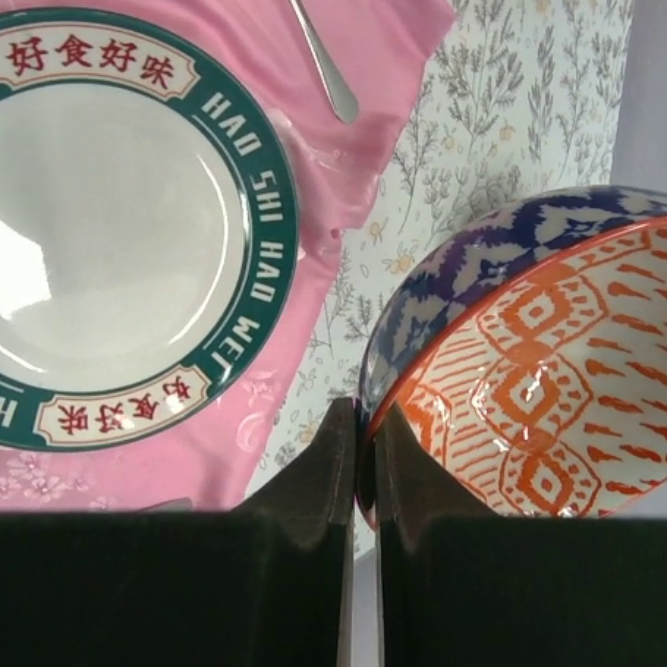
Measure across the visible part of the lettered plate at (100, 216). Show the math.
Physical span ≈ 19.6 cm
Opposite edges: (98, 12), (98, 446)
Apparent span = 446 − 12 = 434 px
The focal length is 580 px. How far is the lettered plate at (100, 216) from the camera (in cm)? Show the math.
Depth = focal length × physical span ÷ apparent span = 580 × 19.6 ÷ 434 = 26.2 cm
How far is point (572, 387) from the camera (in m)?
0.183
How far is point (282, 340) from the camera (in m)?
0.355
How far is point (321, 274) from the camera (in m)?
0.360
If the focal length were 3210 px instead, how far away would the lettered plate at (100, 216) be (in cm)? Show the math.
Depth = focal length × physical span ÷ apparent span = 3210 × 19.6 ÷ 434 = 145.0 cm
